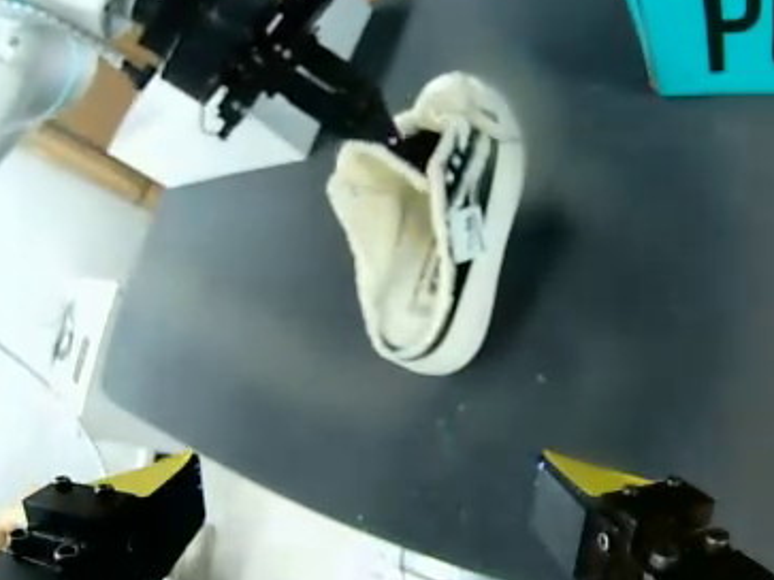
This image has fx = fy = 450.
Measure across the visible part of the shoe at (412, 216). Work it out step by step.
Physical size ≈ 13.4 cm
Edge pixels: (329, 196), (507, 239)
Size in pixels = sqrt((507 - 329)^2 + (239 - 196)^2) = 183 px
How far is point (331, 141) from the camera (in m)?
0.509
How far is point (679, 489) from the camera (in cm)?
6.5
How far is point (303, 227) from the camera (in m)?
0.482
